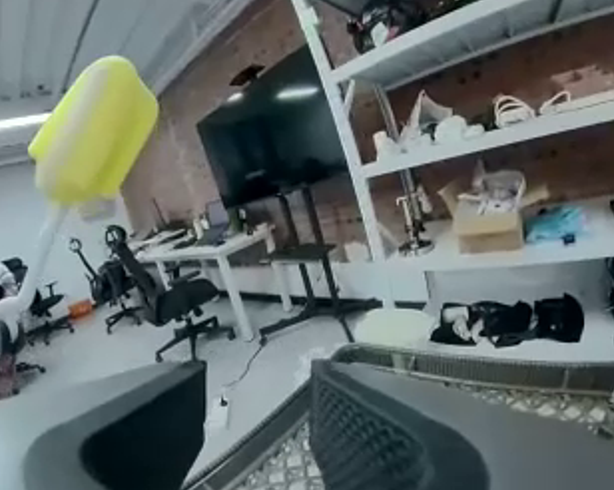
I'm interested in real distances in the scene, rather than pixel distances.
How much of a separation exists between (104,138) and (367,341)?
1190 mm

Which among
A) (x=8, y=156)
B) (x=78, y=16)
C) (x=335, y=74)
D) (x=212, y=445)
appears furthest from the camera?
(x=8, y=156)

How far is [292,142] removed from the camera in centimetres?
160.4

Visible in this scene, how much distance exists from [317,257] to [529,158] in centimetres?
121.2

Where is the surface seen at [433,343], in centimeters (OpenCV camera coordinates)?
(56.6, 43.9, 130.8)

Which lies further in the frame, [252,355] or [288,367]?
[252,355]

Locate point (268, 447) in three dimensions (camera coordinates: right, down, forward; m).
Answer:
(-0.055, 0.345, 0.464)

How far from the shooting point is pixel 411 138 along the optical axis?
3.607 ft

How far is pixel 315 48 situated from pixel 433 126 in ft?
1.899

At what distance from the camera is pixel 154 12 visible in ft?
6.261

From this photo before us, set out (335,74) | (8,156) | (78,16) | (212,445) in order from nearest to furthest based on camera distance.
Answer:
1. (335,74)
2. (212,445)
3. (78,16)
4. (8,156)

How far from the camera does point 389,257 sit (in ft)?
4.333

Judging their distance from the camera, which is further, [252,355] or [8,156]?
[8,156]

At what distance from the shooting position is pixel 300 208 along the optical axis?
2.245 m

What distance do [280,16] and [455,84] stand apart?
4.185 ft

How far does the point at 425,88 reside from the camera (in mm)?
1478

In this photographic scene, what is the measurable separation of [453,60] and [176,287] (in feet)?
7.399

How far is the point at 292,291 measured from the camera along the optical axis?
2622 millimetres

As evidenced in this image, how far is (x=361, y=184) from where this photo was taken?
1.233m

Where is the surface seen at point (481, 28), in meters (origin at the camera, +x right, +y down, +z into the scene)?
(0.719, -0.814, 0.954)

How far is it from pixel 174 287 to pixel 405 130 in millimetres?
1842

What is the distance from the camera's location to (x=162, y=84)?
265.4 cm

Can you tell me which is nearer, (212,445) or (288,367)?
(212,445)
